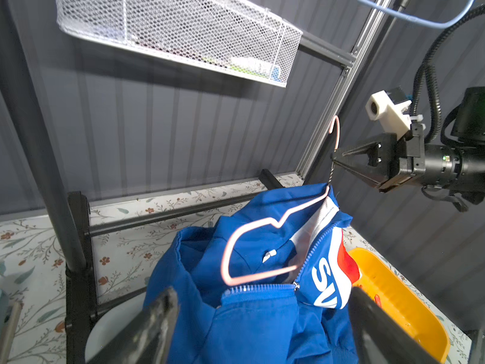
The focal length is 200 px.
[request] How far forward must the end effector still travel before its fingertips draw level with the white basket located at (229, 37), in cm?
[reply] 38.8
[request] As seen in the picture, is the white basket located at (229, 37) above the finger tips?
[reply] yes
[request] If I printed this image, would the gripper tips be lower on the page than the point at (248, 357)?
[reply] no
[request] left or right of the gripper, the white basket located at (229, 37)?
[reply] left
